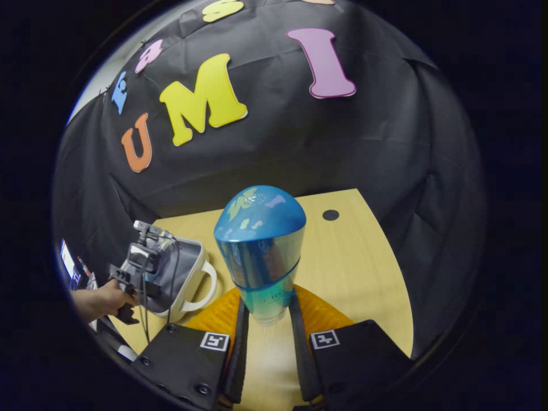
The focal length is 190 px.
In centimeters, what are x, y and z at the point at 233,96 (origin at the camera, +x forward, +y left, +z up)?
(50.8, 13.8, 42.8)

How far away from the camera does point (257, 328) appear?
299 millimetres

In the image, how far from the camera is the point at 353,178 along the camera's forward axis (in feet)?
2.118

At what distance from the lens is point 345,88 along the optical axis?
44.1 cm

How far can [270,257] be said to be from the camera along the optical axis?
2.79 inches

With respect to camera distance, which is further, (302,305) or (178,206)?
(178,206)

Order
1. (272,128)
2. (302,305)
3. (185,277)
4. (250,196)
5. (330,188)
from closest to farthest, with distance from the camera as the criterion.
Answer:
1. (250,196)
2. (302,305)
3. (185,277)
4. (272,128)
5. (330,188)

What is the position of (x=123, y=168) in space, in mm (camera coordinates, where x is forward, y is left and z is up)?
(739, 851, 246)

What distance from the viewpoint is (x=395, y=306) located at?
247 mm

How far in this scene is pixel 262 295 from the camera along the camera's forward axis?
0.285ft

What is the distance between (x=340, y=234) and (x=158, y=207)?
90.8 centimetres

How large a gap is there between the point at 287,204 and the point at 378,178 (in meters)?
0.704

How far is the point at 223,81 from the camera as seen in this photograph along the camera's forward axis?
47.8 cm

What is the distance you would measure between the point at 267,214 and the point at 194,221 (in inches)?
30.50

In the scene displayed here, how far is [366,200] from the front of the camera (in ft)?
2.300

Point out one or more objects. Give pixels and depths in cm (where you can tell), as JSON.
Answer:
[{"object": "wooden table", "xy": [353, 268], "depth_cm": 37.4}, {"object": "upright blue bottle", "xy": [261, 251], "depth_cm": 6.8}, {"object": "suitcase", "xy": [211, 281]}]

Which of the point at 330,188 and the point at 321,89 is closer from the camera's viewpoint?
the point at 321,89

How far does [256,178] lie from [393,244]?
2.851 ft
